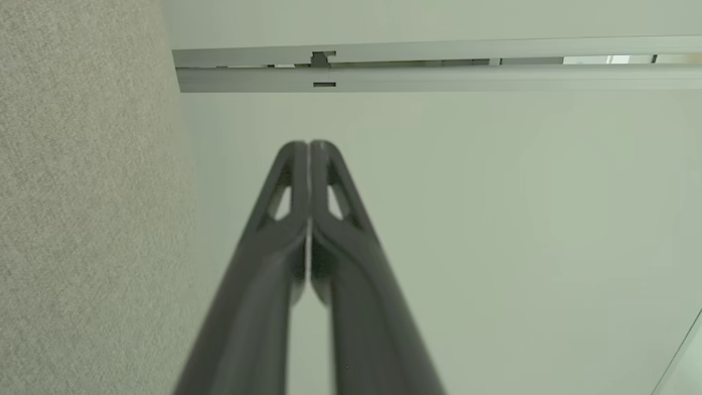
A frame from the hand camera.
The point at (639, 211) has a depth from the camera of 88.5 cm.
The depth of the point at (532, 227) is 93.6 cm.
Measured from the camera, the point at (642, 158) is 81.9 cm away.
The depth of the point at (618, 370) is 116.3 cm.
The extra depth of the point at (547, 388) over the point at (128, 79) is 89.5 cm.
